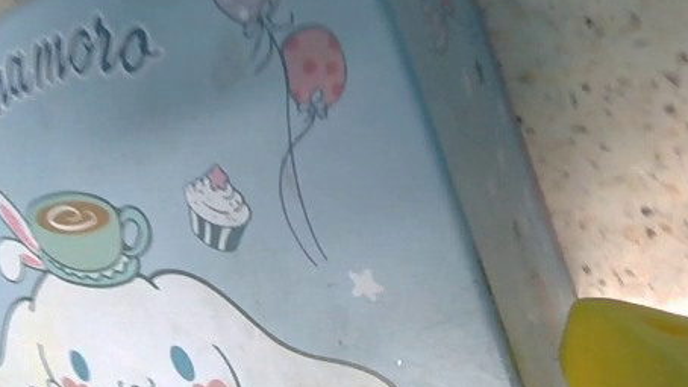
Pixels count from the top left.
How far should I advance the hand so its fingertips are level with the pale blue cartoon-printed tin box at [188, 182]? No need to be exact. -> 3 centimetres
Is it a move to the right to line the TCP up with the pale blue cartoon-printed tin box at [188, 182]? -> no
